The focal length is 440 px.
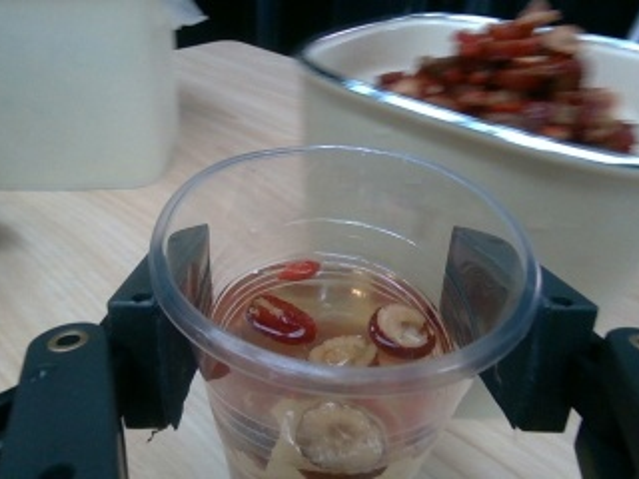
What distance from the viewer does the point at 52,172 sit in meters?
0.287

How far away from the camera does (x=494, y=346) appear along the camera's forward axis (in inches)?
2.56

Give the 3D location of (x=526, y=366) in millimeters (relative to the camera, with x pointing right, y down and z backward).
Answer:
(35, 22, -77)

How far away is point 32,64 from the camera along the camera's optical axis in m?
0.243

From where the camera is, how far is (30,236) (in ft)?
0.834

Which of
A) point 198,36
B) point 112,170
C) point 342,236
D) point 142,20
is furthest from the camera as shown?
point 198,36

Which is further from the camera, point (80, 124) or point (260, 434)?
point (80, 124)

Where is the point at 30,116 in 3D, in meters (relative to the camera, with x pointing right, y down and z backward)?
(-0.184, -0.079, -0.262)

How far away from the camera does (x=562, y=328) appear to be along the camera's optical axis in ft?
0.239

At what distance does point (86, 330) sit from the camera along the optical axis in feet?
0.216

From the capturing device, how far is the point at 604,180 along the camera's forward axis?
0.108m

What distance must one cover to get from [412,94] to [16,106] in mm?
245

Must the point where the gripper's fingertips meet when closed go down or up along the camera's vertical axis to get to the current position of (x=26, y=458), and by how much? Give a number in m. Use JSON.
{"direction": "down", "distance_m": 0.017}

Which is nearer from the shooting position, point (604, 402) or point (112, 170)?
point (604, 402)

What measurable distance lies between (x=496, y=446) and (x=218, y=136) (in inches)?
12.40

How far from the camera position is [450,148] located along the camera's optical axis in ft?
0.374

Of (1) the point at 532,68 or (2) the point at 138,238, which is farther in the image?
(2) the point at 138,238

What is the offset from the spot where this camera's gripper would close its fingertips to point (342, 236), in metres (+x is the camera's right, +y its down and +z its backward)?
(0.007, -0.007, -0.016)

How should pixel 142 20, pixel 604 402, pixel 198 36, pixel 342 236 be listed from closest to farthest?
pixel 604 402 → pixel 342 236 → pixel 142 20 → pixel 198 36

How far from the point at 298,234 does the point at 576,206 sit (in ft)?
0.237

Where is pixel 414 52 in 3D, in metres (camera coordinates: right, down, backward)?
(0.046, -0.092, -0.218)

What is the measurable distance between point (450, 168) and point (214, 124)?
1.115ft

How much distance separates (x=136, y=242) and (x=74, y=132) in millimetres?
88

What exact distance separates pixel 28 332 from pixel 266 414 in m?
0.187

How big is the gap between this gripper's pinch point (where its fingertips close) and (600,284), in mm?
83

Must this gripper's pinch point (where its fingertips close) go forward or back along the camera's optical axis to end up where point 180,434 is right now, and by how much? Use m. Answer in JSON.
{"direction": "forward", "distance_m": 0.057}

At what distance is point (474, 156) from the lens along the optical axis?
11.7 centimetres
